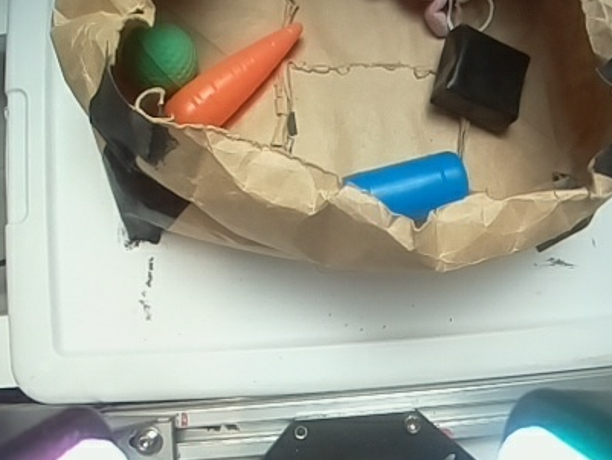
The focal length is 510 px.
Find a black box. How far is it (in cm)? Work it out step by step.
Pixel: (478, 84)
Endpoints: (439, 59), (519, 97)
Apparent size = sqrt((519 - 439)**2 + (97 - 59)**2) = 89 px
Actual size ~ 4.9 cm
Distance = focal length * actual size / apparent size = 510 * 4.9 / 89 = 28.1 cm
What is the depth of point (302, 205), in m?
0.176
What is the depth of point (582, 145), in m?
0.275
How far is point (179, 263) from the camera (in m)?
0.298
